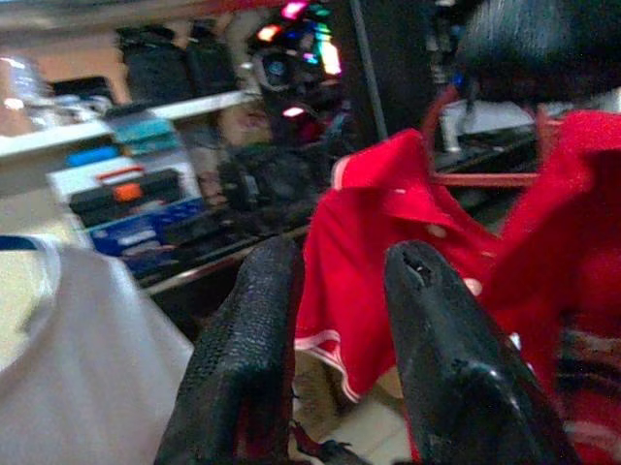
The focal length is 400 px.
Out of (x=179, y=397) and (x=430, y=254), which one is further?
(x=430, y=254)

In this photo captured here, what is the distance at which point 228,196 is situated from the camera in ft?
3.08

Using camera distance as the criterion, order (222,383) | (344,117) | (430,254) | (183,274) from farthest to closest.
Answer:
(344,117)
(183,274)
(430,254)
(222,383)

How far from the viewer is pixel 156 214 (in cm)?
90.8

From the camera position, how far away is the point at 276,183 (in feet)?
2.91

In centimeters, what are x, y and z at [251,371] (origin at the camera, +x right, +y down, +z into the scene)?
(-0.9, 2.1, 5.8)

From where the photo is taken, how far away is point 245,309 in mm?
67

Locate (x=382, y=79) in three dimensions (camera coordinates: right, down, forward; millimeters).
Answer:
(143, -313, 818)

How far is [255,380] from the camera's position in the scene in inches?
2.27

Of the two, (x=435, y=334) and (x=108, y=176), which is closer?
(x=435, y=334)

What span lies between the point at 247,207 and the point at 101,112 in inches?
20.39

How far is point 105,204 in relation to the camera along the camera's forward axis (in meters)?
0.92

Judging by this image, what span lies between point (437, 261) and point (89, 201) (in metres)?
1.00

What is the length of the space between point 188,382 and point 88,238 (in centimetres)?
93.6

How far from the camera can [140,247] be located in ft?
2.88

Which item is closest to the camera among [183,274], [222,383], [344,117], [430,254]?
[222,383]

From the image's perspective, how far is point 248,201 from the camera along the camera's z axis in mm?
877

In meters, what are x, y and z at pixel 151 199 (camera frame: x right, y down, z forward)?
(-0.401, -0.075, 0.965)

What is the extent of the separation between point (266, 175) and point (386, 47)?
0.37 m

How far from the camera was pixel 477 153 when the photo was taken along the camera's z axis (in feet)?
3.05

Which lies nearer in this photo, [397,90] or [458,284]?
[458,284]

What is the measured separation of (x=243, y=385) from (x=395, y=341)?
38 mm

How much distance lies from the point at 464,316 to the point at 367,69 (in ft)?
2.68
